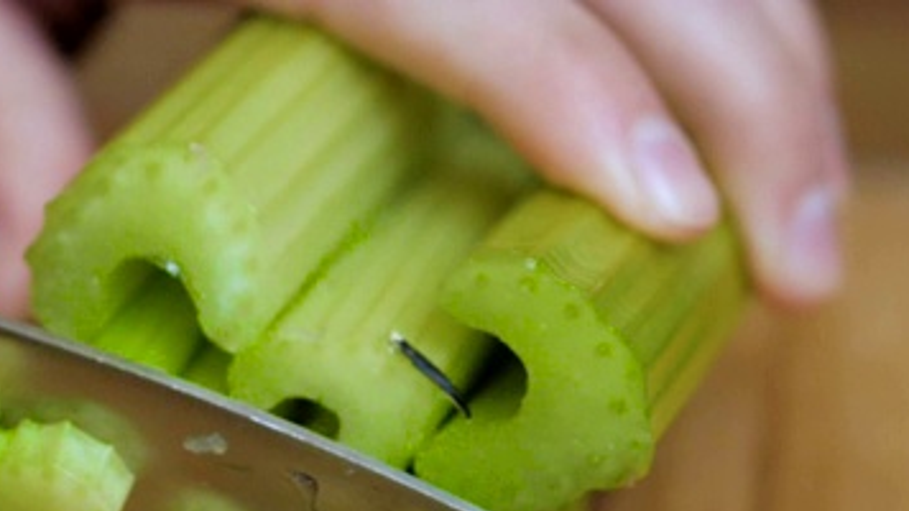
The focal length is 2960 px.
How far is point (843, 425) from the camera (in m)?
0.435
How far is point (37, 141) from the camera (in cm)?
39.5
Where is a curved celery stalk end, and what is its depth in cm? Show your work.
Position in the image: (542, 397)
Endpoints: (532, 259), (547, 509)
Apparent size = sqrt((547 - 532)^2 + (509 - 259)^2) = 250 px
Real size ≈ 2.8 cm
Depth = focal length * real size / apparent size = 2960 * 2.8 / 250 = 33.2 cm
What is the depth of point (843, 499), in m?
0.415
